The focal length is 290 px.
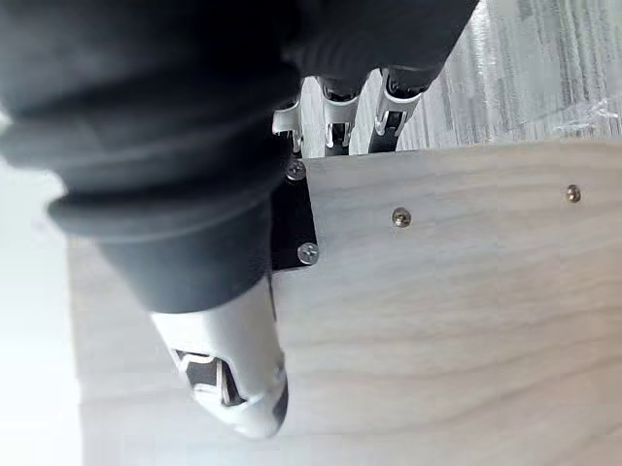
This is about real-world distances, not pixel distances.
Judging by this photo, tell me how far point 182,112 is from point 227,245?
2.6cm

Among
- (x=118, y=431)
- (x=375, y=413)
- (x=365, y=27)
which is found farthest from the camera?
(x=375, y=413)

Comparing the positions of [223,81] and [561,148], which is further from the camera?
[561,148]

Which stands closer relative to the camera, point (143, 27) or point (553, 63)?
point (143, 27)

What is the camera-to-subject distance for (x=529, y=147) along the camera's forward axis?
0.540 ft

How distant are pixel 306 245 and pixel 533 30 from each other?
90.8 cm

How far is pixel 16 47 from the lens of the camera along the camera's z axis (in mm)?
38

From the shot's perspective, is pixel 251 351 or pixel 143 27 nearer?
pixel 143 27

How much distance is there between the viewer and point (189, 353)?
74mm

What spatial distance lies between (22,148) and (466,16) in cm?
9.9

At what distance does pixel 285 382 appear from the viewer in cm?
9.8

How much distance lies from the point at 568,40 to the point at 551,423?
2.686 ft

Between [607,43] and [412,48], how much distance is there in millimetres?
814

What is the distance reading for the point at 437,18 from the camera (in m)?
0.068

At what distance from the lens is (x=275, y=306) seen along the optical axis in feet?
0.357

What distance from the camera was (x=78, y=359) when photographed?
0.105 m

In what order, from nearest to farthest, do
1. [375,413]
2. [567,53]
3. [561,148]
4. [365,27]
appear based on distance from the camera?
1. [365,27]
2. [375,413]
3. [561,148]
4. [567,53]

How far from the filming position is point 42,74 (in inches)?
1.58

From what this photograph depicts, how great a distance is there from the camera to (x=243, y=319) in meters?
0.074

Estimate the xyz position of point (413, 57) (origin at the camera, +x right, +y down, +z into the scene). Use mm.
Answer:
(29, -49, 77)

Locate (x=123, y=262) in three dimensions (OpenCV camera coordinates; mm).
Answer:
(-38, 4, 62)

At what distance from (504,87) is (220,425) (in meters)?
0.970

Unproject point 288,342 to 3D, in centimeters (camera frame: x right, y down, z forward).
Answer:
(-0.5, 3.8, 11.4)
